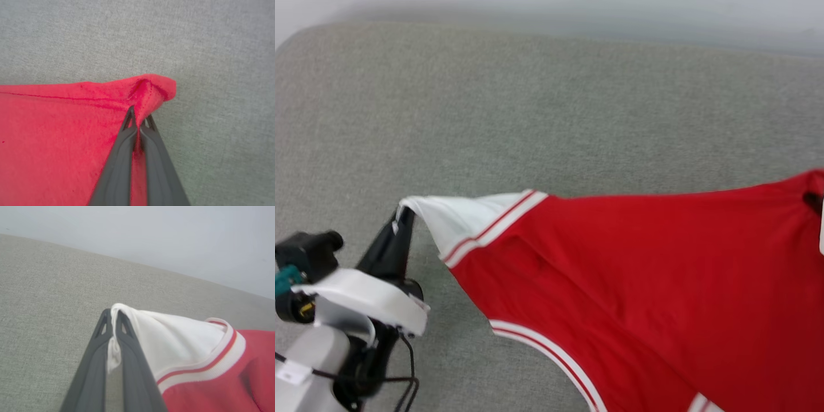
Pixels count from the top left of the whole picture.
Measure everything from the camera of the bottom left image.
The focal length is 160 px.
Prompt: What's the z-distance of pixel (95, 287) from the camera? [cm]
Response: Maybe 27.5 cm.

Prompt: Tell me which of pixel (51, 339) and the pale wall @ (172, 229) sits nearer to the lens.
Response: That would be pixel (51, 339).

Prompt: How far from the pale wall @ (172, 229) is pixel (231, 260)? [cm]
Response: I'd say 26.8 cm.

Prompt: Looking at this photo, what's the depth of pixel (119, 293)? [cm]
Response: About 28.4 cm from the camera.

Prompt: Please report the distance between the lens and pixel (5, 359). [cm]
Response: Depth: 15.1 cm.

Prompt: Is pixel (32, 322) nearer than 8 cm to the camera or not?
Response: No

